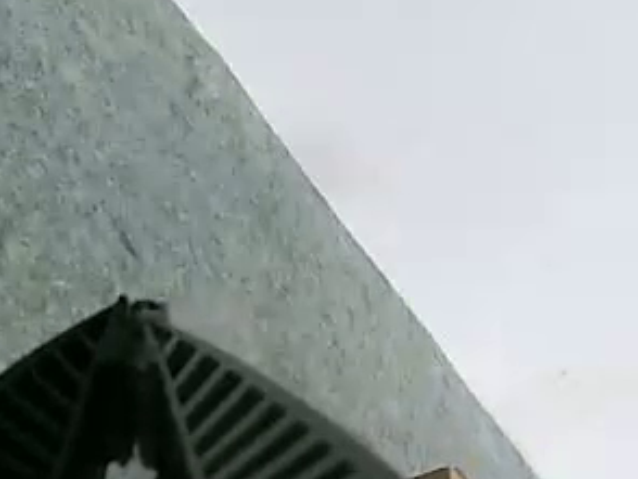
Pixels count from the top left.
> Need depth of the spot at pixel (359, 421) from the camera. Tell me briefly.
0.461 m.
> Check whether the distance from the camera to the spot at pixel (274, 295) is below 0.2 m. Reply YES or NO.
NO
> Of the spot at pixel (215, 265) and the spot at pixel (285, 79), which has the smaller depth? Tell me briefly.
The spot at pixel (215, 265).
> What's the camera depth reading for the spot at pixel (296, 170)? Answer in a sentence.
It's roughly 0.517 m from the lens.
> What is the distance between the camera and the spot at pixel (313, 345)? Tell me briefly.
Around 0.450 m.
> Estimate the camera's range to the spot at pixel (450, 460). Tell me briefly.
0.552 m or so.
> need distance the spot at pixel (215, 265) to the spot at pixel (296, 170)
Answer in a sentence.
They're about 0.135 m apart.
